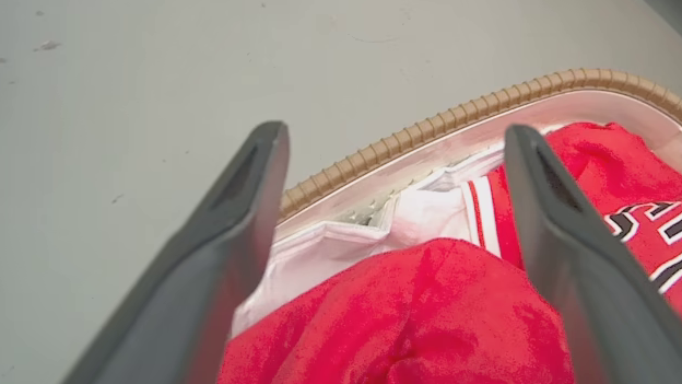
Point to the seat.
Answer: I'd need a view that shows the seat, and this one doesn't.
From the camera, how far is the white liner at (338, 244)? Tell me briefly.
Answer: Looking through the camera, the white liner at (338, 244) is about 0.285 m away.
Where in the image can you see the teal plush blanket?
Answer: This image doesn't seem to have a teal plush blanket in it.
